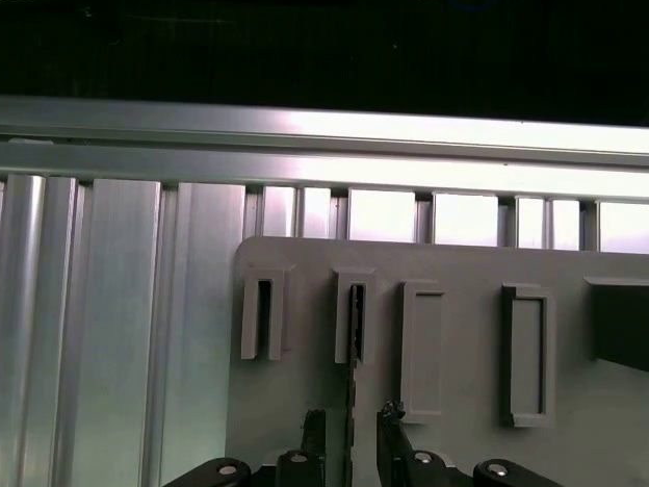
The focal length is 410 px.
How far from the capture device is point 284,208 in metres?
0.191

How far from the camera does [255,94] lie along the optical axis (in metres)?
0.993

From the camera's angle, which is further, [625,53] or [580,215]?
[625,53]

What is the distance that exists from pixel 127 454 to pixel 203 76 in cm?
97.2

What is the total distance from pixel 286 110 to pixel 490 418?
16.7 cm

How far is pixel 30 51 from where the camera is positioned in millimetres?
986

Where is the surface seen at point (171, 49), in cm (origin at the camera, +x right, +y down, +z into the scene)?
(-37.0, -46.8, 99.5)

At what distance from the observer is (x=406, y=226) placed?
0.191 meters

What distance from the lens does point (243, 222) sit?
19.1 centimetres

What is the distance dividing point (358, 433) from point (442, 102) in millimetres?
971

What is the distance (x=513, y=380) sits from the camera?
17.3 centimetres

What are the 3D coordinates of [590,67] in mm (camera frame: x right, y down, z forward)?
(667, -442, 1033)

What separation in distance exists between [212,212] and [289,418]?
9.9 centimetres

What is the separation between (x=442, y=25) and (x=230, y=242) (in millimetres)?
1054

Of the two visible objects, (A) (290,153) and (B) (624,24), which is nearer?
(A) (290,153)

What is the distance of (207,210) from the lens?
0.623 ft

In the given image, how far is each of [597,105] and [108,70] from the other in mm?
1201

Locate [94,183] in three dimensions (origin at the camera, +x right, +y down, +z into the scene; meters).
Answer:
(-0.107, -0.028, 0.190)

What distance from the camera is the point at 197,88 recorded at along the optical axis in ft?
3.246

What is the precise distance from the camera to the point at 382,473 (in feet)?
0.434

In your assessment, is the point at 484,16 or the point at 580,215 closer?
the point at 580,215
